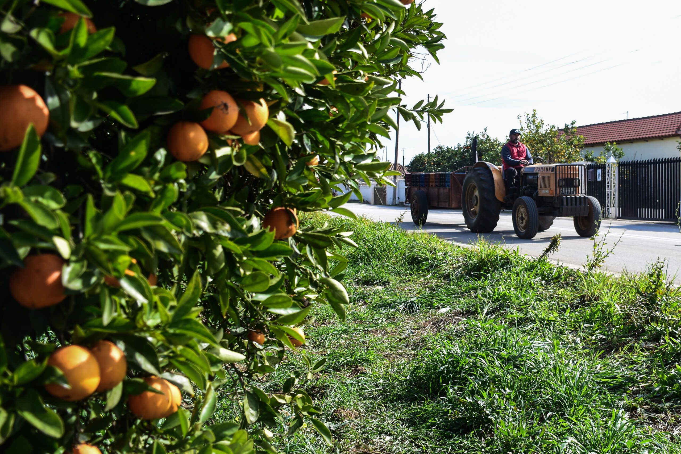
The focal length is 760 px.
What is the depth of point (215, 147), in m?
1.143
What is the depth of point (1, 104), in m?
1.056
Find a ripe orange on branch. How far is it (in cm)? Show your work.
Pixel: (38, 282)
Opposite edges: (20, 303), (60, 257)
Apparent size = √((60 - 20)² + (303 - 257)²) = 61 px
True size ≈ 8.5 cm
Depth = focal length · true size / apparent size = 760 · 8.5 / 61 = 105.9 cm
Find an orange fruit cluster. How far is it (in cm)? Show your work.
Pixel: (87, 369)
Opposite edges: (45, 385), (125, 359)
Apparent size = √((125 - 45)² + (385 - 359)²) = 84 px
True size ≈ 11.9 cm
Depth = focal length · true size / apparent size = 760 · 11.9 / 84 = 107.7 cm
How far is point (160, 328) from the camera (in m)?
1.101
